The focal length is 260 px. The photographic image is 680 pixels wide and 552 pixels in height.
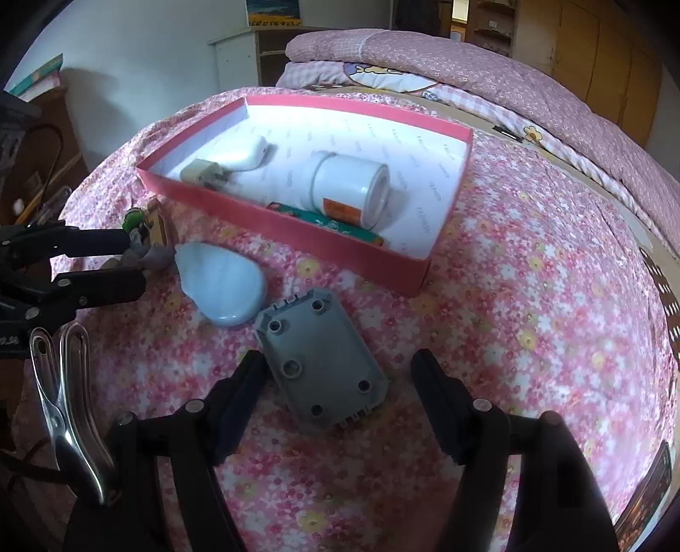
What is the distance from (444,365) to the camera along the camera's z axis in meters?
0.117

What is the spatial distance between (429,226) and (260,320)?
0.379 feet

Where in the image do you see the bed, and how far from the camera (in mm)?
[531, 297], 132 mm

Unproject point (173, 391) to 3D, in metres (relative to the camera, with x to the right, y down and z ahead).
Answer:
(-0.089, 0.056, 0.111)

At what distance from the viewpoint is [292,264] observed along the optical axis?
0.149 m

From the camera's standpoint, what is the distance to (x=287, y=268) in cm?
14.8

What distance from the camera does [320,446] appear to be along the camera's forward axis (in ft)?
0.326

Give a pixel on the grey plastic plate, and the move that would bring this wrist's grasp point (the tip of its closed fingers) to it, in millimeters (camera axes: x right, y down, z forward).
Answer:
[323, 365], offset (-9, 0, -14)

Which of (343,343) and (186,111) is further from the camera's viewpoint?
(186,111)

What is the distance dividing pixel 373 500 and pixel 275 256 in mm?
141

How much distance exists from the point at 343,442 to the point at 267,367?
0.049 meters

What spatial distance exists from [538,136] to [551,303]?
0.561 m

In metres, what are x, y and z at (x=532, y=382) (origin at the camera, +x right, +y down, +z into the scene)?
(0.103, 0.052, 0.106)

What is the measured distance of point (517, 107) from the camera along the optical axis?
39.0 cm

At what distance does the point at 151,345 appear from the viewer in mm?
123

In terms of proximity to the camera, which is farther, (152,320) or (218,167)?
(218,167)

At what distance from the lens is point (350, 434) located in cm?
10.2

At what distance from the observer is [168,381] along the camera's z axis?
11.3 cm

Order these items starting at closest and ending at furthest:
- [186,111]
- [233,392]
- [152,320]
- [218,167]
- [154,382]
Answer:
[233,392]
[154,382]
[152,320]
[218,167]
[186,111]
